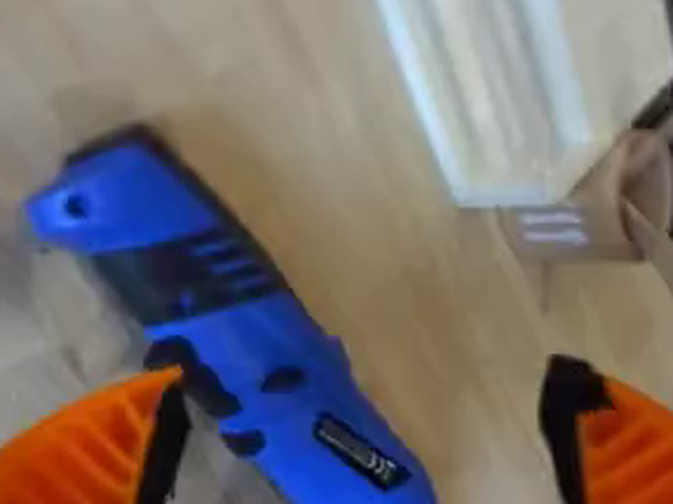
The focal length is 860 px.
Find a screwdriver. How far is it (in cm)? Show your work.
Position in the image: (242, 350)
Opposite edges: (205, 408), (310, 317)
Size in pixels = √((310 - 205)² + (408 - 317)²) = 139 px
Actual size ≈ 4.4 cm
Distance from the camera = focal length · actual size / size in pixels = 860 · 4.4 / 139 = 27.2 cm
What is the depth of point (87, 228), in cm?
24.3
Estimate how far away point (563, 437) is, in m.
0.166
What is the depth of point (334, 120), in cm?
34.2
